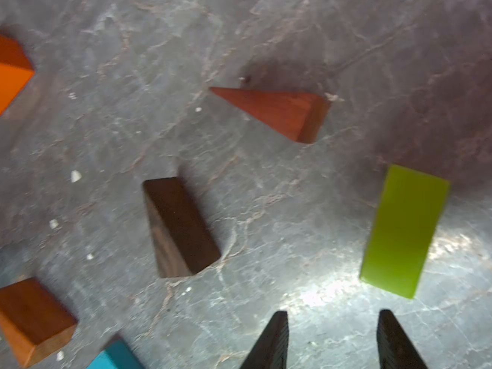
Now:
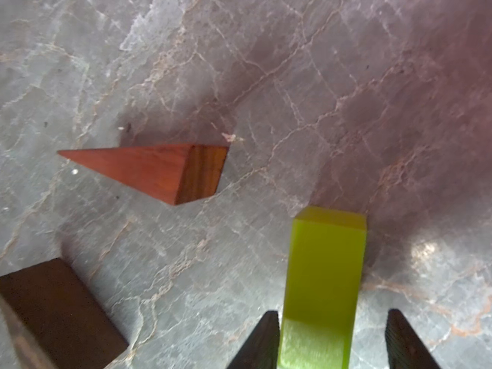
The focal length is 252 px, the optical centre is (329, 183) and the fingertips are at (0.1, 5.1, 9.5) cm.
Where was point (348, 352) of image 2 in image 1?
[416, 281]
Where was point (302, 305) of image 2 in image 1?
[385, 240]
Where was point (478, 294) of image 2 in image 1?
out of view
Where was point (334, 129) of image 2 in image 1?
[423, 101]
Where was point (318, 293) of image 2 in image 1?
[400, 232]
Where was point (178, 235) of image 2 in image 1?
[276, 172]
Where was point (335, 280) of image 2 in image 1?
[416, 224]
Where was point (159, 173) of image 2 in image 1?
[288, 114]
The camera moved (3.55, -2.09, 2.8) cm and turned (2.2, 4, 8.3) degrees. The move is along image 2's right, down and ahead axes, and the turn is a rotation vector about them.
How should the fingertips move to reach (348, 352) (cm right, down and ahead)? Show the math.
Match in image 1: (416, 281)
Lens distortion: small
Without the rotation = (416, 281) rotated by (-2.2, -4, -8.3) degrees = (412, 278)
Shift in y = 278 - 352 = -74 px
Pixels from centre = 278 - 183 = 95 px
Depth = (focal length * move down - pixels from centre * move ahead) / shift = (252 * (-2.09) - 95 * 2.8) / (-74) = (-526.68 - 266) / (-74) = -792.68 / (-74) = 10.7 cm
Right of the camera ≈ 0.8 cm
Down from the camera ≈ 6.7 cm
Offset = (right, down, depth) - fingertips = (0.8, 6.7, 10.7) - (0.1, 5.1, 9.5) = (0.7, 1.6, 1.2) cm
Would closing now pinch that exact spot? no
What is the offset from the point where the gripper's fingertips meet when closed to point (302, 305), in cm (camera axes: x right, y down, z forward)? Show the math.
Match in image 1: (385, 240)
Lens distortion: small
Without the rotation = (385, 240) rotated by (-2.2, -4, -8.3) degrees = (376, 242)
Shift in x = 376 - 302 = 74 px
Pixels from centre = 376 - 329 = 47 px
Depth = (focal length * move right - pixels from centre * move ahead) / shift = (252 * 3.55 - 47 * 2.8) / 74 = (894.6 - 131.6) / 74 = 763 / 74 = 10.3 cm
Right of the camera ≈ -1.1 cm
Down from the camera ≈ 4.7 cm
Offset = (right, down, depth) - fingertips = (-1.1, 4.7, 10.3) - (0.1, 5.1, 9.5) = (-1.2, -0.4, 0.8) cm
Would closing now pinch that exact spot? maybe
